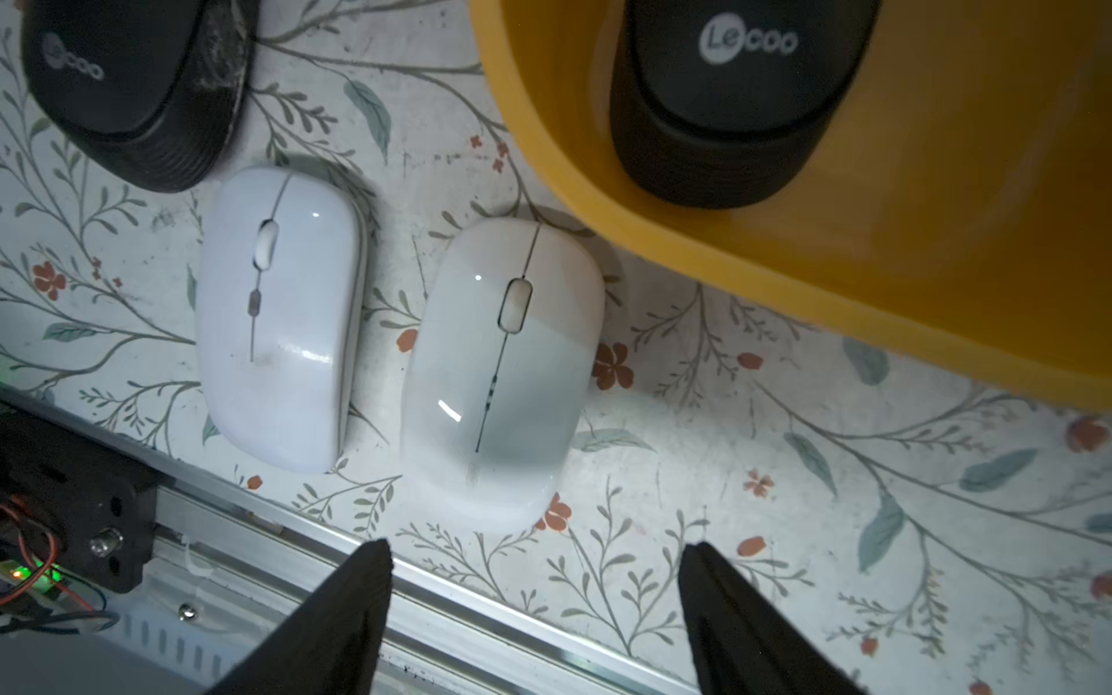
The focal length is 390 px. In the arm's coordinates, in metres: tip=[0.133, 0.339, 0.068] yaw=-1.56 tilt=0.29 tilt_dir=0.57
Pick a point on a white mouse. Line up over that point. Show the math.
White mouse: at (283, 256)
Where the gripper would land: (559, 477)
Offset right in the image ≈ -0.094 m
Offset up in the image ≈ 0.067 m
Image right, in the arm's axes = (cos(yaw), sin(yaw)) = (cos(-1.56), sin(-1.56)) = (0.011, -1.000)
Image up, in the arm's axes = (-sin(yaw), cos(yaw)) = (1.000, 0.011)
Move = offset right × image right + offset up × image up = -0.094 × (0.011, -1.000) + 0.067 × (1.000, 0.011) = (0.066, 0.095) m
Goal = tip + move = (0.133, 0.339) + (0.066, 0.095) = (0.199, 0.434) m
Length of the move = √(0.066² + 0.095²) = 0.116 m
Lined up to begin with (within 0.02 m)? 0.116 ≥ 0.02, so no
